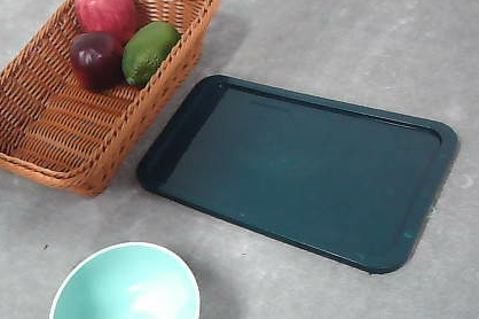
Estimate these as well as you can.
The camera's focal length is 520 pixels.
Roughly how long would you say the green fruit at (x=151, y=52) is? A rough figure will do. 8 centimeters
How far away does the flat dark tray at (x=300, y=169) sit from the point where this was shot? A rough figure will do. 48 centimeters
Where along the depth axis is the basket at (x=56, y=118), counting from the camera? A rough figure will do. 60 centimeters
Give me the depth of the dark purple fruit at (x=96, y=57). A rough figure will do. 56 centimeters
